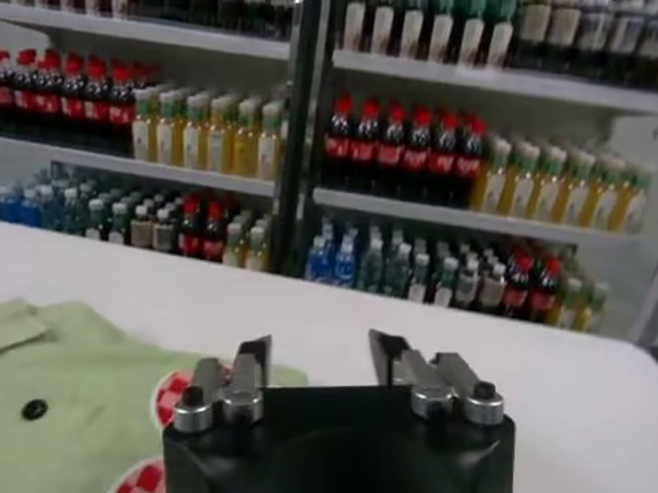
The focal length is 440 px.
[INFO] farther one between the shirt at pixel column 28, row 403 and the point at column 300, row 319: The point at column 300, row 319
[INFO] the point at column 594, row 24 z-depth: 1076 mm
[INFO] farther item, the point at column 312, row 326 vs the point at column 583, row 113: The point at column 583, row 113
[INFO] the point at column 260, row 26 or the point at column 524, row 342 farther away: The point at column 260, row 26
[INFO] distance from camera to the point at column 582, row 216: 1201 mm
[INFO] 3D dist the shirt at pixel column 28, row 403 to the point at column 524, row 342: 458 mm
